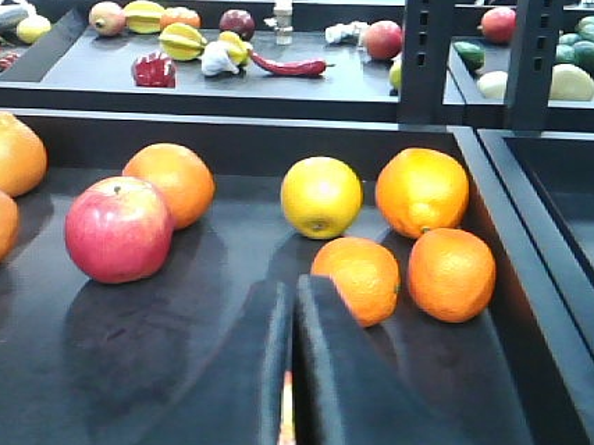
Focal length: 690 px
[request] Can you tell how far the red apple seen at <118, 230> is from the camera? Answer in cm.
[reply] 58.9 cm.
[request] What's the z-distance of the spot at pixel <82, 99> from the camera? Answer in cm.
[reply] 93.7 cm.
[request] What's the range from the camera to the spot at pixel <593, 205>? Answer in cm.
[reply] 80.9 cm.
